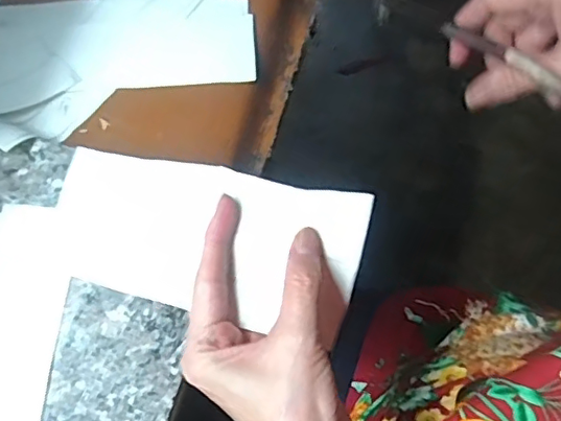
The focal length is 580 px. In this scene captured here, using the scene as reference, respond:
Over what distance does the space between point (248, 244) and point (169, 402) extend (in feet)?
0.311

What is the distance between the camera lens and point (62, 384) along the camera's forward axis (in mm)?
300

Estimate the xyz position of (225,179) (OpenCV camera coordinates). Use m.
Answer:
(-0.030, -0.016, 0.315)

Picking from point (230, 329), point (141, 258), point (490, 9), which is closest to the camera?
point (230, 329)

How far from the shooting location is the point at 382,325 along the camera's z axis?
1.517 ft

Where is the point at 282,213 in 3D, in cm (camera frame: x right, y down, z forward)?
(0.0, 0.3, 30.7)

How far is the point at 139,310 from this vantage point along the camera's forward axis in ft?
1.037

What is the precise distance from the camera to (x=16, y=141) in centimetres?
33.6

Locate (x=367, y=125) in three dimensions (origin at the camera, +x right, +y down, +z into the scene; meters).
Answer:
(0.153, -0.147, 1.088)

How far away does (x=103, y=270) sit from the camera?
1.052 feet

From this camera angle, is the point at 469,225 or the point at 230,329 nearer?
the point at 230,329

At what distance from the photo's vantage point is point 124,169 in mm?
337

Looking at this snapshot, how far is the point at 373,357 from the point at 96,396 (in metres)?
0.229

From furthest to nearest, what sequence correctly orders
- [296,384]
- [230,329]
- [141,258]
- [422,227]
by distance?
1. [422,227]
2. [141,258]
3. [230,329]
4. [296,384]

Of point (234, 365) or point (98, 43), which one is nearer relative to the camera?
point (234, 365)

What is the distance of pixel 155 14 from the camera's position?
0.399m

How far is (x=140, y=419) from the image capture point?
11.68 inches

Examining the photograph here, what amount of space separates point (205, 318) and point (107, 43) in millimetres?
209

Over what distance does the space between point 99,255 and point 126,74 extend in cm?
12.9

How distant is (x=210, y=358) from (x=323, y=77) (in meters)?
0.883

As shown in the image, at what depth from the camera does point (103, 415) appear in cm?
29.6

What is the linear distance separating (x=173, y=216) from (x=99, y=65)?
5.06 inches

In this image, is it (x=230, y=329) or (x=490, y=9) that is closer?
(x=230, y=329)
